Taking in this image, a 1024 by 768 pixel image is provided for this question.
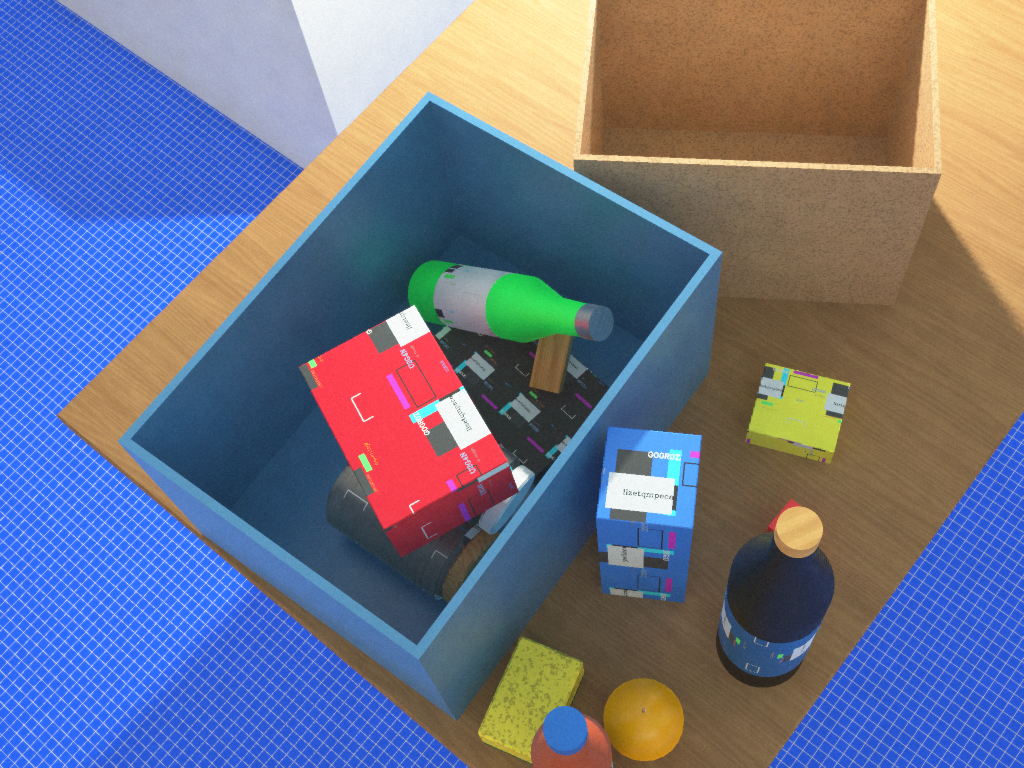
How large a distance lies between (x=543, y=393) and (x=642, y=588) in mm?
208

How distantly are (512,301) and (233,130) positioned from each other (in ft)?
4.63

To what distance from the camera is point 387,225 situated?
1186 millimetres

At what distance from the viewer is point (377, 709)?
1910mm

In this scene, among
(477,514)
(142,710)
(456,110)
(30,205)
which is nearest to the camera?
(477,514)

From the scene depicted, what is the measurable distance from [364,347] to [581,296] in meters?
0.29

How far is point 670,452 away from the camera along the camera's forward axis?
995 mm

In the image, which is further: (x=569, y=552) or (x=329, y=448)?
(x=329, y=448)

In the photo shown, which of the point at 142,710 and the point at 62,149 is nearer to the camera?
the point at 142,710

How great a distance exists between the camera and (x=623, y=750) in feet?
3.46

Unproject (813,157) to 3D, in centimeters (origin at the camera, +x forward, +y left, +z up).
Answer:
(133.0, -30.8, 23.2)

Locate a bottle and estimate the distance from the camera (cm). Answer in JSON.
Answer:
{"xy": [570, 741], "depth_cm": 87.5}

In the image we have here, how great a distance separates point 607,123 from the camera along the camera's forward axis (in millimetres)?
1362

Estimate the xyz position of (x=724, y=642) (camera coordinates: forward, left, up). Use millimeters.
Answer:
(1064, -174, -212)

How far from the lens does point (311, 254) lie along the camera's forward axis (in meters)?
1.10

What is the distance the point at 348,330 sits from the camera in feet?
4.04

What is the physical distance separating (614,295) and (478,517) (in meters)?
0.26

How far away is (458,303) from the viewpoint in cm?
118.8
